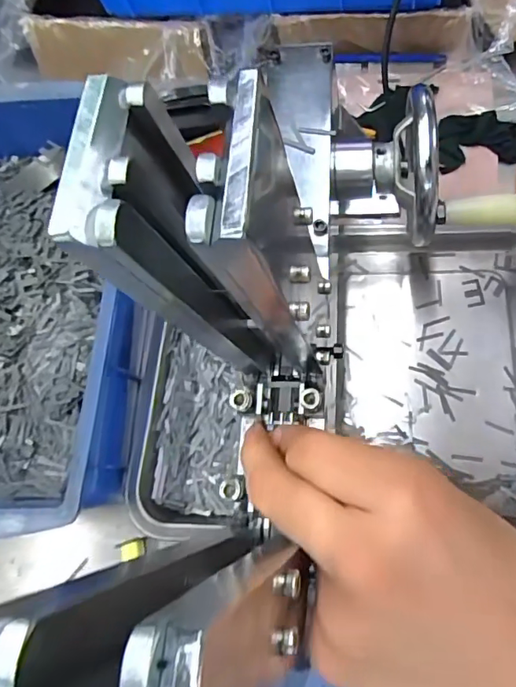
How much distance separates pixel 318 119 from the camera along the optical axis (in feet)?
0.964

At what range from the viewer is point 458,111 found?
1.412 ft

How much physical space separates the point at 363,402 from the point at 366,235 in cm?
14.6

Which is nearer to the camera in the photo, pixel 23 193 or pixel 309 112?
pixel 309 112

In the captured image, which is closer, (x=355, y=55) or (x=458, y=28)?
(x=458, y=28)

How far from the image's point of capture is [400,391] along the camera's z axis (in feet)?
1.325

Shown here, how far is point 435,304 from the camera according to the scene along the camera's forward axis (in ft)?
1.347

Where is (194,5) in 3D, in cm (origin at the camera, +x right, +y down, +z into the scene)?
(-5.9, -33.9, 46.2)

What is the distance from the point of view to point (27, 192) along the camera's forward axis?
19.63 inches

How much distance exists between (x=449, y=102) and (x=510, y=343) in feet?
0.838

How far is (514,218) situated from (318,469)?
0.210m

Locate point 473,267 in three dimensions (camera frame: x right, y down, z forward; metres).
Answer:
(0.195, -0.069, 0.407)

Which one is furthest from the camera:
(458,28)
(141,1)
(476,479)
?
(141,1)

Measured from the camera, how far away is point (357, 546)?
0.544 feet

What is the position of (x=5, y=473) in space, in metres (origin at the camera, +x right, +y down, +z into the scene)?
(-0.184, 0.093, 0.449)

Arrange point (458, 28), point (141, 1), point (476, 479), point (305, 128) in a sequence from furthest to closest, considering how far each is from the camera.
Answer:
point (141, 1) > point (458, 28) > point (476, 479) > point (305, 128)

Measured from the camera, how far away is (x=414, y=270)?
42.0 cm

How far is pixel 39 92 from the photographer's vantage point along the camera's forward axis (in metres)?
0.464

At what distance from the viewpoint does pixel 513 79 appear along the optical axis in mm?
419

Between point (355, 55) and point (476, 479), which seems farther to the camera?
point (355, 55)

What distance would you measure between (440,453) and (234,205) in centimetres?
33.7

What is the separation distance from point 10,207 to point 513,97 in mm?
499

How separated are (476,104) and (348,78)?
135 millimetres
